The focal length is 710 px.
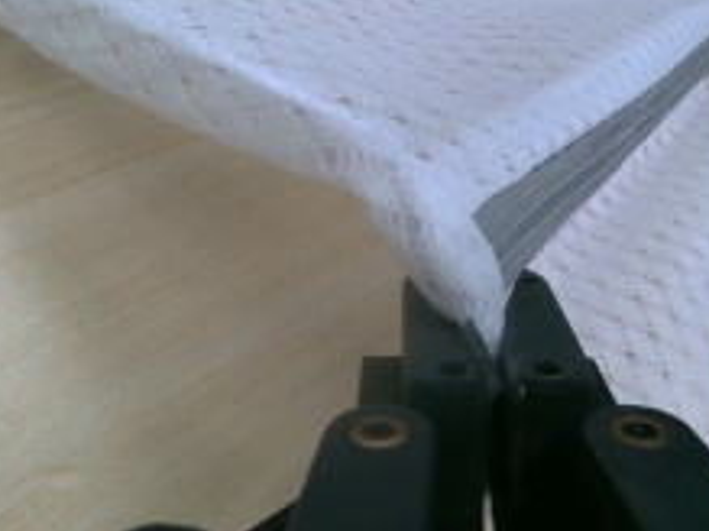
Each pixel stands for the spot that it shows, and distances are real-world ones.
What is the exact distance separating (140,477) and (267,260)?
0.050 m

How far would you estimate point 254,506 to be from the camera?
0.128 m

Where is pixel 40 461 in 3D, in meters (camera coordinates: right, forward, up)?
(-0.049, 0.113, -0.031)

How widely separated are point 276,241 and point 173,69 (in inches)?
2.28

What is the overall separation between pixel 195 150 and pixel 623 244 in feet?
0.365

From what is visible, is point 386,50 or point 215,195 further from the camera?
point 386,50

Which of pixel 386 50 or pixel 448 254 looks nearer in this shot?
pixel 448 254

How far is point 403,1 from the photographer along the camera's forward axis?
0.192m

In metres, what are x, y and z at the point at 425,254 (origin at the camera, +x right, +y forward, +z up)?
(0.009, 0.091, 0.001)

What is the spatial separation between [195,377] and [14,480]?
1.31 inches

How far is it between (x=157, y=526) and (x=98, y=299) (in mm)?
74

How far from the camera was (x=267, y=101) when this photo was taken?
9.5 centimetres

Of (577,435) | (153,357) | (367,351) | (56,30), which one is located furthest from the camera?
(367,351)

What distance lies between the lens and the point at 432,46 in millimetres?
180

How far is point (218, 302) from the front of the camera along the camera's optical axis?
139 millimetres

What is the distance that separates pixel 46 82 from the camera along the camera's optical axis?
13.8 centimetres

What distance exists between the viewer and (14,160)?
129mm

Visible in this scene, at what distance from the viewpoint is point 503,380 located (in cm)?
8.2

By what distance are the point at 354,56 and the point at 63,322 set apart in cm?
9.0

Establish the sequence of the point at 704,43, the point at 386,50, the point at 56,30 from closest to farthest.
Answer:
the point at 56,30, the point at 386,50, the point at 704,43

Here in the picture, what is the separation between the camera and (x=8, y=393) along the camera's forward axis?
0.376 ft

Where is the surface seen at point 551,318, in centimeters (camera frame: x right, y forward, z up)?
(2.6, 9.0, -0.7)

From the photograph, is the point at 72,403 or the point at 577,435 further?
the point at 72,403
